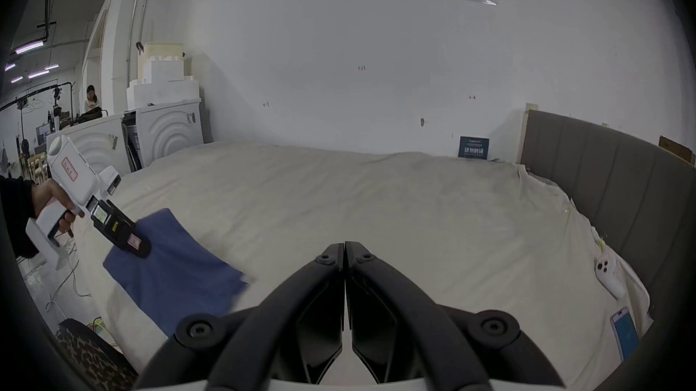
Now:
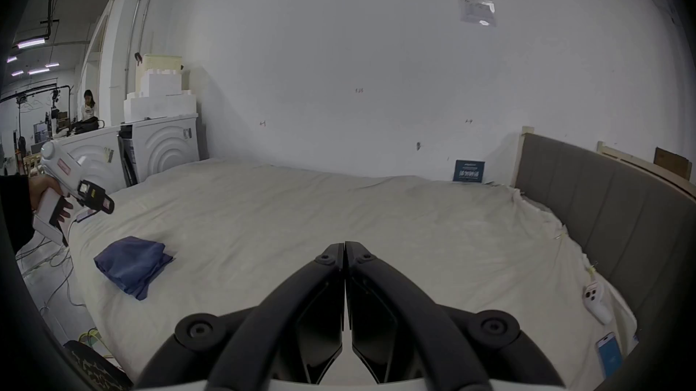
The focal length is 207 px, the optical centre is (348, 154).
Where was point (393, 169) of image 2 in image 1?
[397, 146]
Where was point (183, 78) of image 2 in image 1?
[186, 65]
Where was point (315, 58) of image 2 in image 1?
[317, 37]
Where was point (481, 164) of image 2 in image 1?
[486, 141]
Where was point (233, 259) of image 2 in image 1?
[236, 229]
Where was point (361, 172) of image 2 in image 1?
[365, 150]
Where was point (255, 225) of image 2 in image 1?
[259, 197]
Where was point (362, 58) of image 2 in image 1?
[364, 36]
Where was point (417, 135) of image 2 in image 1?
[421, 111]
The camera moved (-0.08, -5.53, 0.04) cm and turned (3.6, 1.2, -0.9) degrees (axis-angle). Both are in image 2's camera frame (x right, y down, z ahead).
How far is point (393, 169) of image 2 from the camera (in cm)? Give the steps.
In image 1: (397, 146)
Lens distortion: small
With the camera's turn undone = (397, 146) rotated by (-3.6, -1.2, 0.9) degrees = (392, 160)
Parallax in y = 160 - 169 = -9 px, too small to triangulate
Estimated depth: about 114.5 cm
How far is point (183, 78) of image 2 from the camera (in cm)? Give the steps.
In image 1: (186, 65)
Lens distortion: too large to triangulate
Estimated depth: about 143.5 cm
